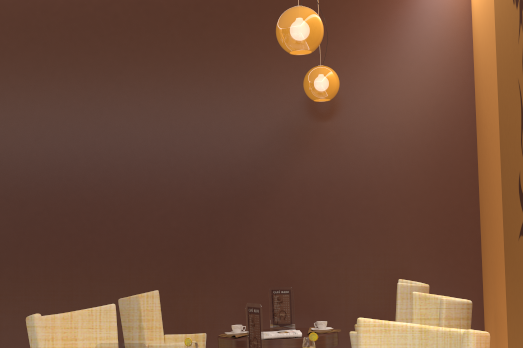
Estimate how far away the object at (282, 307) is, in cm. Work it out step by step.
Edge pixels: (282, 289), (282, 329)
Real size ≈ 29.5 cm
Size in pixels = 329 - 289 = 40 px
Focal length ≈ 890 px
Depth = focal length × real size / size in pixels = 890 × 29.5 / 40 = 656.4 cm
